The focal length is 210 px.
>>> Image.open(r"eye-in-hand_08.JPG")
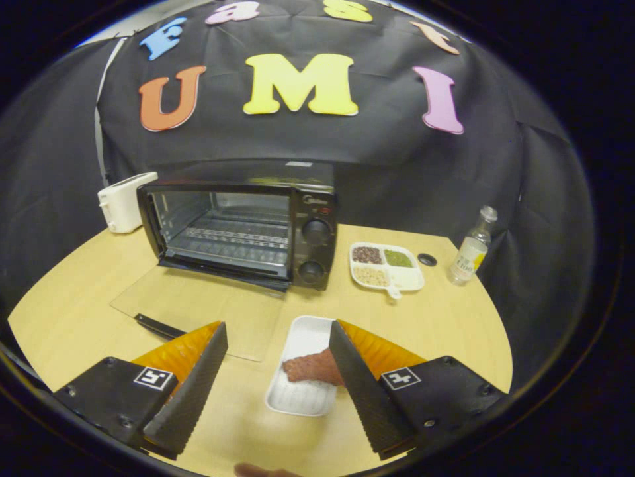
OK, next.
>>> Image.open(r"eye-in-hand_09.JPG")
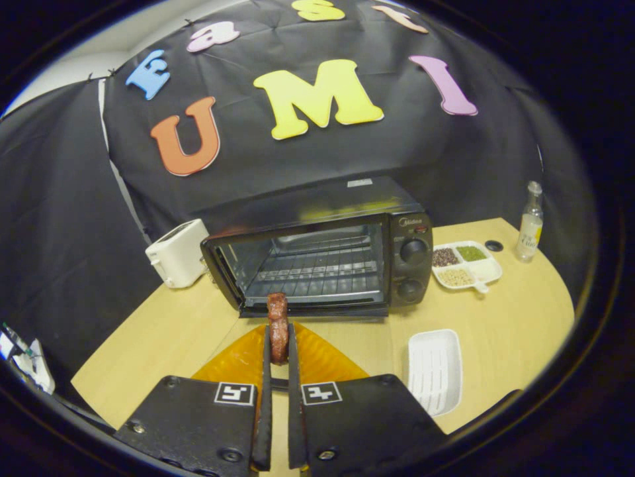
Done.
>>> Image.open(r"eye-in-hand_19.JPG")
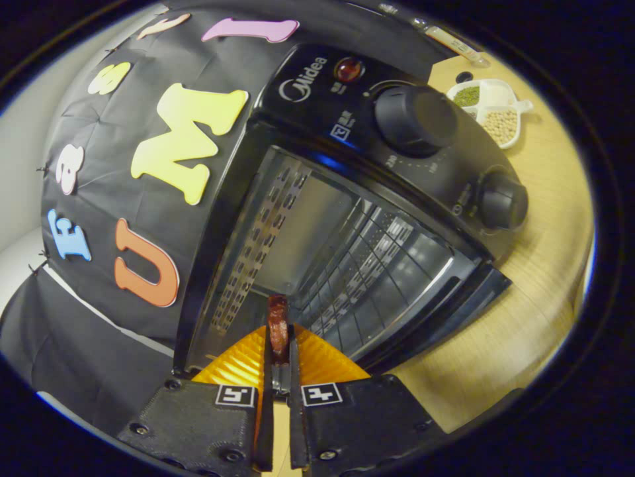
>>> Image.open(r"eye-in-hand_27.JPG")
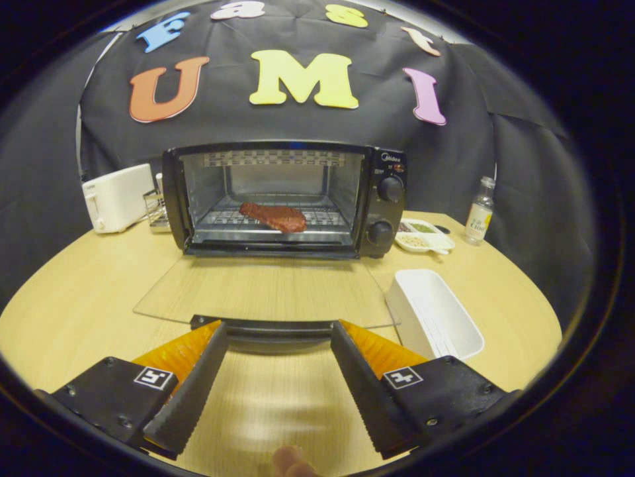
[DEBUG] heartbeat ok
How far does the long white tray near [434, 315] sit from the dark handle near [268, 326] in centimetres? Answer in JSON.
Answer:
{"estimate_cm": 20.0}
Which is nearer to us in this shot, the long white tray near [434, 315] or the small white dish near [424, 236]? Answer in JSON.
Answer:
{"estimate": "long white tray"}
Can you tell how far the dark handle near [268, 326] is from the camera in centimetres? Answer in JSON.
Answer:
{"estimate_cm": 15.3}
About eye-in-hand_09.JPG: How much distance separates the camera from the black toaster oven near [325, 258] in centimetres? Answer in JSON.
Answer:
{"estimate_cm": 47.1}
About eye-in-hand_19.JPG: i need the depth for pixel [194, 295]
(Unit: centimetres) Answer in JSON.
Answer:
{"estimate_cm": 10.6}
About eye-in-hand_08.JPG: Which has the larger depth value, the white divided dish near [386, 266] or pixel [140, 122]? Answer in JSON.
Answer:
{"estimate": "pixel [140, 122]"}
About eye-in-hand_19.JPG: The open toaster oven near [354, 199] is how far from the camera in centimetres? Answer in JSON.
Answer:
{"estimate_cm": 31.6}
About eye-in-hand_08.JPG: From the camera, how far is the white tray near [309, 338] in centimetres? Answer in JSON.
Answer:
{"estimate_cm": 25.7}
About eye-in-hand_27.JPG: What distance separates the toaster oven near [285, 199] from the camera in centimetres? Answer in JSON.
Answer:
{"estimate_cm": 48.1}
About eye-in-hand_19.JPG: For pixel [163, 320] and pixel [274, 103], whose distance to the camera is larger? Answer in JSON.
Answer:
{"estimate": "pixel [163, 320]"}
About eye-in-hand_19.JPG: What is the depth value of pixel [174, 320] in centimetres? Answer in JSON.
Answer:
{"estimate_cm": 57.9}
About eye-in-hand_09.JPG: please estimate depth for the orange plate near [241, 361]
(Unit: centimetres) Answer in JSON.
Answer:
{"estimate_cm": 8.2}
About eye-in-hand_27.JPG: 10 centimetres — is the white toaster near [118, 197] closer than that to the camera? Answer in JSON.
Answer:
{"estimate": false}
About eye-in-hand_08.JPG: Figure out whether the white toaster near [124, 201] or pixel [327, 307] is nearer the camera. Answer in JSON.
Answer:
{"estimate": "pixel [327, 307]"}
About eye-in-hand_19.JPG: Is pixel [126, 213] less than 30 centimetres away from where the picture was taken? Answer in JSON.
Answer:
{"estimate": false}
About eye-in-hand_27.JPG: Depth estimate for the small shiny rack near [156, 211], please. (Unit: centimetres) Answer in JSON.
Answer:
{"estimate_cm": 42.2}
